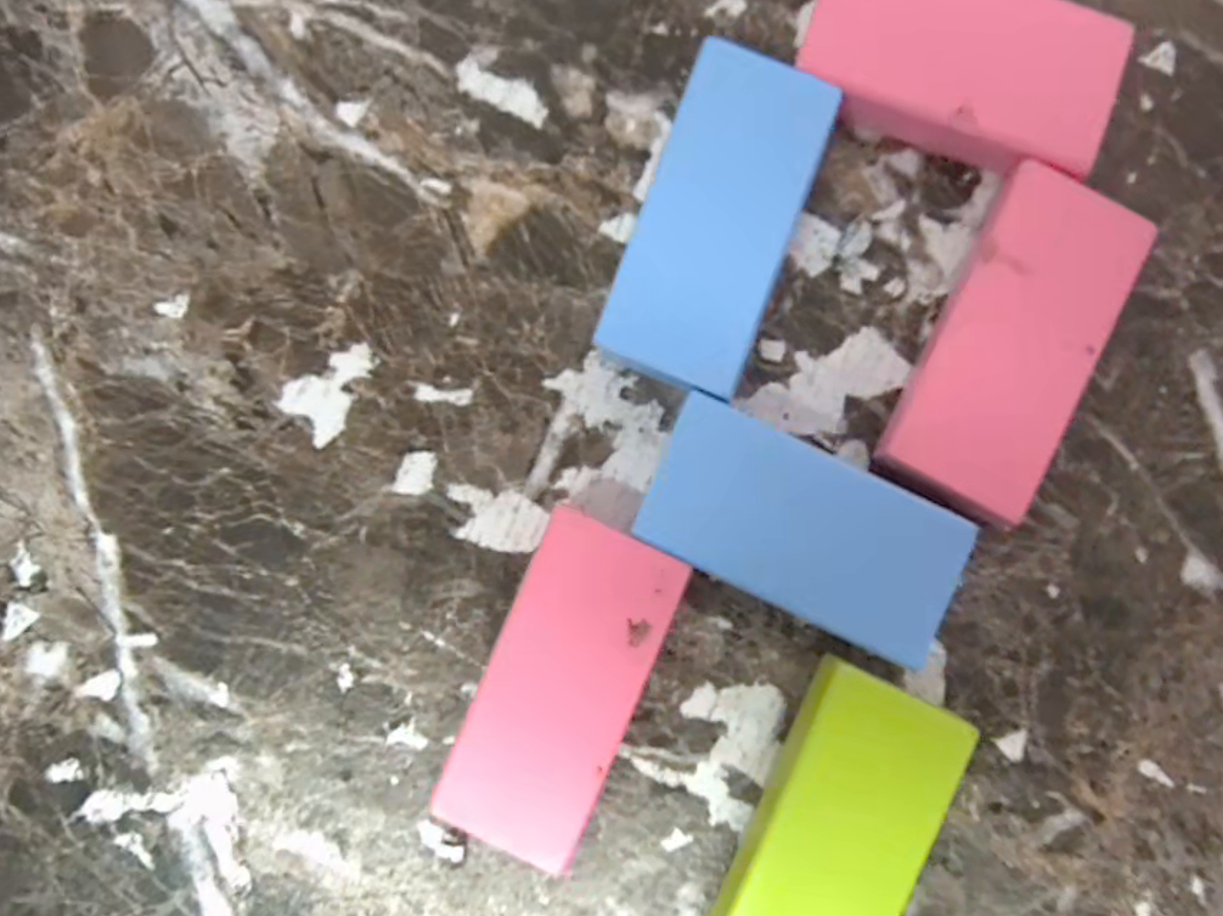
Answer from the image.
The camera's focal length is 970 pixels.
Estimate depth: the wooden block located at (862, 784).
18.1 centimeters

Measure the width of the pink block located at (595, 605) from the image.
2.8 centimeters

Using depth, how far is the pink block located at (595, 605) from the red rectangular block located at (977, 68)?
12.0 centimeters

